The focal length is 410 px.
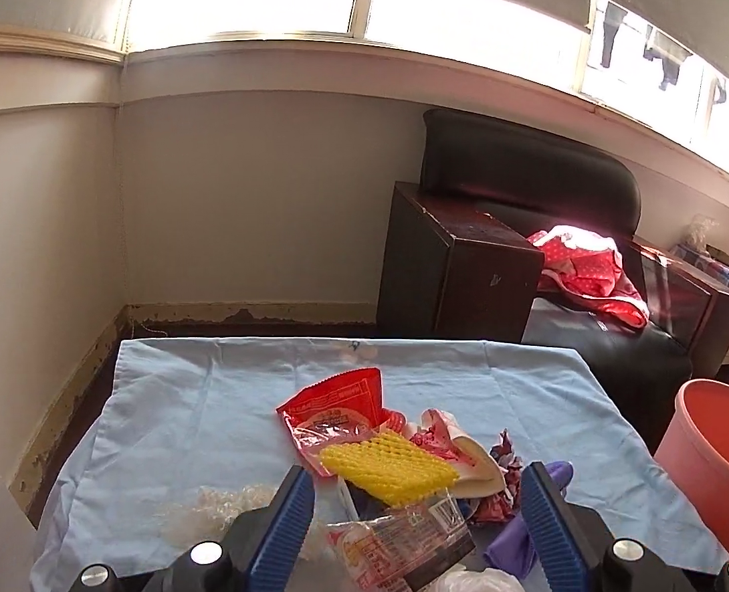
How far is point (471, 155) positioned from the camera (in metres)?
1.159

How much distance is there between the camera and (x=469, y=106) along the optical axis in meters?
1.228

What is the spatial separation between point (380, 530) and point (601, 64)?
179.7 centimetres

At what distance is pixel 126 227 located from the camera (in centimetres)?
126.3

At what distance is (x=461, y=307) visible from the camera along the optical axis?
730 mm

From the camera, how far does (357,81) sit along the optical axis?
3.817 feet

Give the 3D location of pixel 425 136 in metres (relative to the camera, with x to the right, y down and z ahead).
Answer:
(0.182, -0.532, 1.282)

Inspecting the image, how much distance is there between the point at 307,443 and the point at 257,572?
0.234 m

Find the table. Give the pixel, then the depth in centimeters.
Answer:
(170,423), 31.4 centimeters

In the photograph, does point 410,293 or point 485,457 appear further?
point 410,293

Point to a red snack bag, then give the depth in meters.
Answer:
(334, 409), 0.333 meters

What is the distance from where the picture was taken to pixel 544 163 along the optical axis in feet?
3.880

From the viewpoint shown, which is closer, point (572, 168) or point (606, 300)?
point (606, 300)

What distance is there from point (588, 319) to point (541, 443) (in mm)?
690

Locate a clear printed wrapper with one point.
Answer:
[404, 550]

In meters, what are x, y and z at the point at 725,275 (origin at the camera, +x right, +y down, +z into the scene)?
(1.521, -0.170, 1.274)

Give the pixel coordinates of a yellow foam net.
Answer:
(387, 473)

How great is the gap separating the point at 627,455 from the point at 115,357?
56.07 inches

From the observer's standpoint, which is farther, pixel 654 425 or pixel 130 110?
pixel 130 110

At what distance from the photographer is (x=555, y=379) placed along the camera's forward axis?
0.424 metres

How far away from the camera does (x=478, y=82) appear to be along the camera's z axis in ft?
3.892
